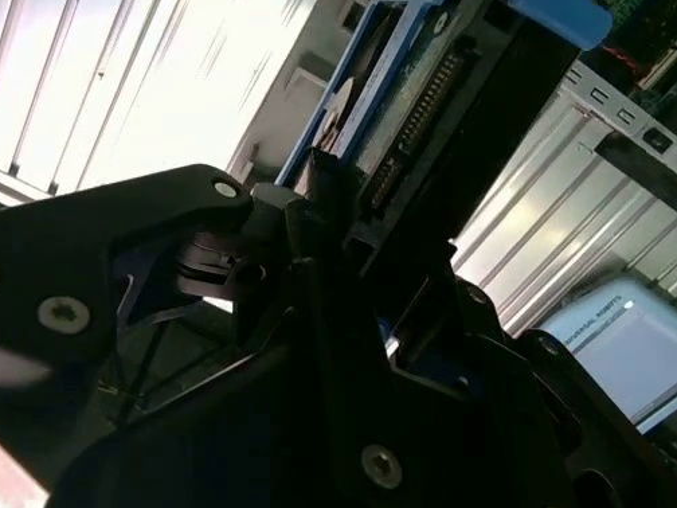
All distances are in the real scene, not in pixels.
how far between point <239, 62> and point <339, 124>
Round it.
33cm
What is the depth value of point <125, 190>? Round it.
9cm
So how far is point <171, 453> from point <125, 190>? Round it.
5cm
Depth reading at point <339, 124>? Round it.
18cm
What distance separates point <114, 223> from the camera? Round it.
9cm
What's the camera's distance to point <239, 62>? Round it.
47cm
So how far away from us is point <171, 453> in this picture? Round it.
6cm
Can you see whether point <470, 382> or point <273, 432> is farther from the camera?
Point <470, 382>
